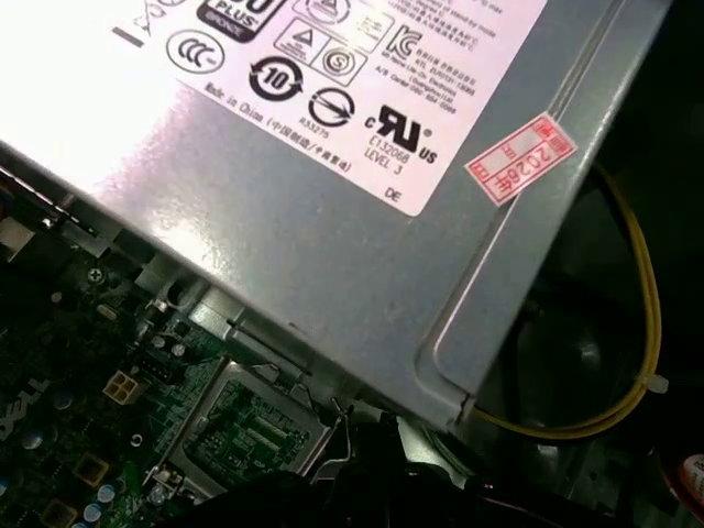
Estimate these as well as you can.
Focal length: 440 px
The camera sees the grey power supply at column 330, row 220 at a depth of 5.2cm.
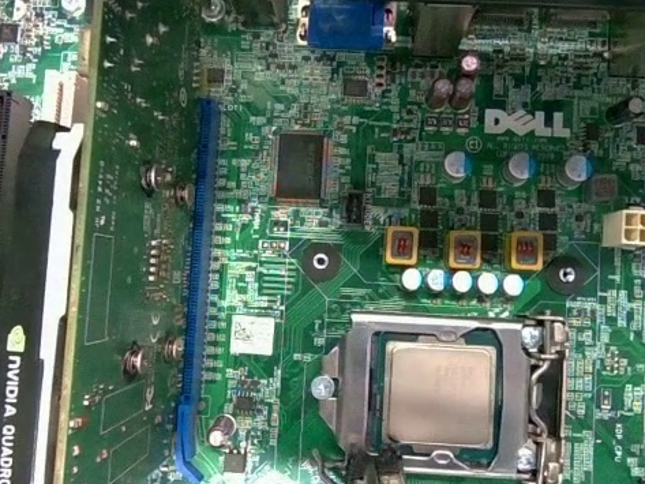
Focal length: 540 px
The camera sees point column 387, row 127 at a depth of 16.8cm.
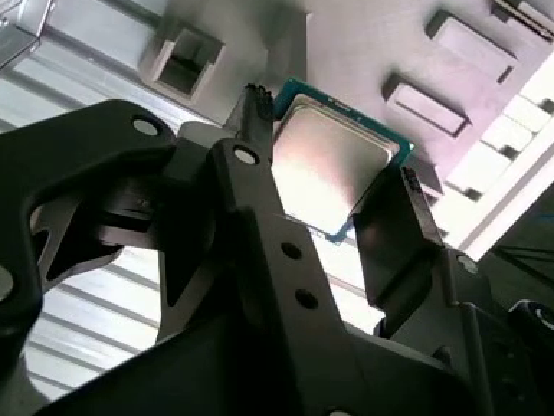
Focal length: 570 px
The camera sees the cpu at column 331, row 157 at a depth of 15.6cm.
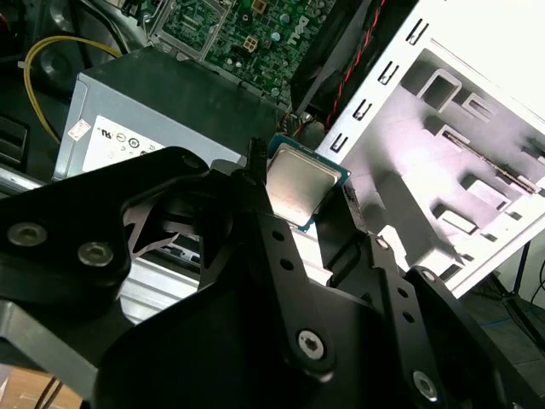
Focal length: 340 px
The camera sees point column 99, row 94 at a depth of 19.6cm.
